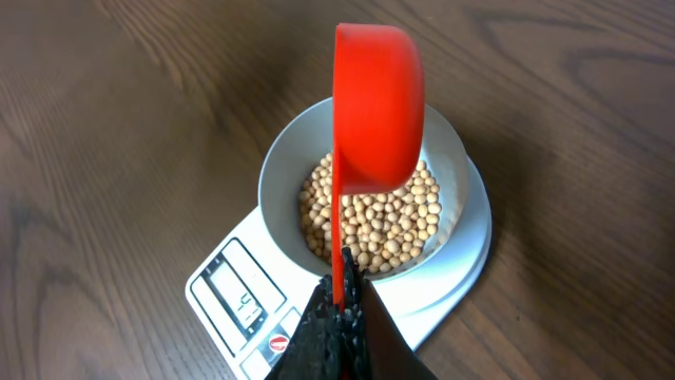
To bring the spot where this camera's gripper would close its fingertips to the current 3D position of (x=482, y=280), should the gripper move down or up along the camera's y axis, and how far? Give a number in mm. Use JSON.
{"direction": "down", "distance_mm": 28}

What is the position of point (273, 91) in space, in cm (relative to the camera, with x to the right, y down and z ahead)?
(-6.2, -9.9, 35.0)

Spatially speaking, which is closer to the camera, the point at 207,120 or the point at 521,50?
the point at 521,50

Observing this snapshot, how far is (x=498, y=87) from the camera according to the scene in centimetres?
29.1

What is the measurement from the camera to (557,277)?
223 millimetres

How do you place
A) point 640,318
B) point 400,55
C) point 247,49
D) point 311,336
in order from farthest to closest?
point 247,49
point 640,318
point 400,55
point 311,336

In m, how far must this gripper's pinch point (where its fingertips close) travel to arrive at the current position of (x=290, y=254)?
0.095

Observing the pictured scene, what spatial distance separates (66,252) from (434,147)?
35.2cm

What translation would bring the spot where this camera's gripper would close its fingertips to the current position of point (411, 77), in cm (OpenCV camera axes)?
(2.4, -6.9, 1.2)

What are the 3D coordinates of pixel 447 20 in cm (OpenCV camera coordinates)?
(11.2, -16.5, 33.4)

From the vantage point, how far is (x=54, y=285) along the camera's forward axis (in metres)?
0.315

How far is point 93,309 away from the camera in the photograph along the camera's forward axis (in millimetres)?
295

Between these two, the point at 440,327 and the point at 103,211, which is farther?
the point at 103,211

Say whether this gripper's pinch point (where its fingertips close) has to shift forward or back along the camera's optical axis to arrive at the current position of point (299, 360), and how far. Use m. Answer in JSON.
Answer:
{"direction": "back", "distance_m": 0.033}

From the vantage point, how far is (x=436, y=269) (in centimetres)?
20.6

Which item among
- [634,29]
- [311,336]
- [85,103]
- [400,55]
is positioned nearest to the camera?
[311,336]

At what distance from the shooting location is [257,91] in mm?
355

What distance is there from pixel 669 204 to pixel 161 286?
38.1 centimetres

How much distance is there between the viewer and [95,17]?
19.43 inches

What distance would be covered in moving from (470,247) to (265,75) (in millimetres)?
269

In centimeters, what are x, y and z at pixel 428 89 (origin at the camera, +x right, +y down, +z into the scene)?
(8.5, -8.9, 30.6)

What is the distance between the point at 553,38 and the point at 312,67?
22.1 centimetres

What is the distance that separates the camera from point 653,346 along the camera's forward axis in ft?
0.647

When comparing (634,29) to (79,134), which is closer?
(634,29)

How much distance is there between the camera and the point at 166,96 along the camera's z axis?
38.6 cm

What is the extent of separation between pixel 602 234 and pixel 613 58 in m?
0.153

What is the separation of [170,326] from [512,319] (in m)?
0.253
